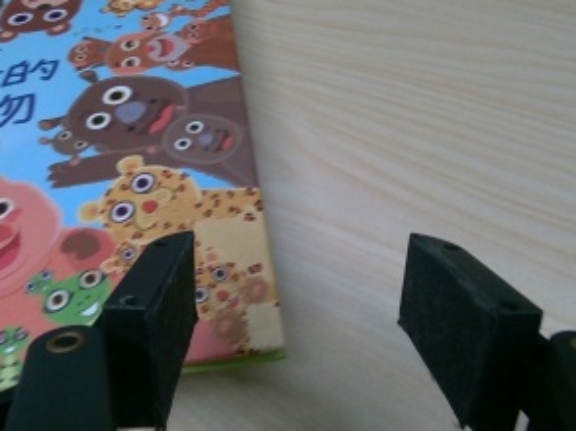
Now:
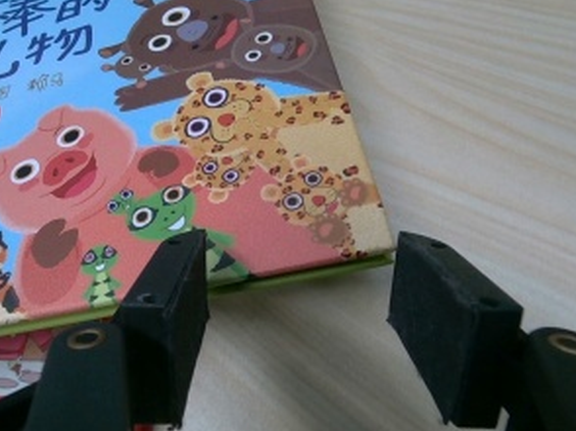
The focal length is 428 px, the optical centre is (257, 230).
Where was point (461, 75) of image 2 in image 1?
[367, 140]
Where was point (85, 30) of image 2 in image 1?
[28, 98]
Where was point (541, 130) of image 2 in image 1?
[432, 188]
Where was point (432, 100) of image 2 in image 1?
[344, 162]
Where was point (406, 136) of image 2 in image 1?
[325, 193]
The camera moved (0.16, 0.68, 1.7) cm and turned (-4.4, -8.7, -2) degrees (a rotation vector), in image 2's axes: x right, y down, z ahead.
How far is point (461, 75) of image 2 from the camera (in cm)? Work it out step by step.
Same point in image 1: (367, 140)
Lens distortion: small
Corrected for the turn = (367, 140) rotated by (4.4, 8.7, 2) degrees = (447, 104)
Shift in y = 104 − 75 = 29 px
Pixels from centre = 104 − 230 = -126 px
Depth = (focal length × move down − pixels from centre × move ahead) ÷ shift = (428 × 0.68 − (-126) × 1.7) ÷ 29 = (291.04 − (-214.2)) ÷ 29 = 505.24 ÷ 29 = 17.4 cm
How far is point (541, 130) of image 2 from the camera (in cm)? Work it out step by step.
Same point in image 1: (432, 188)
Lens distortion: small
Corrected for the turn = (432, 188) rotated by (4.4, 8.7, 2) degrees = (518, 158)
Shift in y = 158 − 130 = 28 px
Pixels from centre = 158 − 230 = -72 px
Depth = (focal length × move down − pixels from centre × move ahead) ÷ shift = (428 × 0.68 − (-72) × 1.7) ÷ 28 = (291.04 − (-122.4)) ÷ 28 = 413.44 ÷ 28 = 14.8 cm
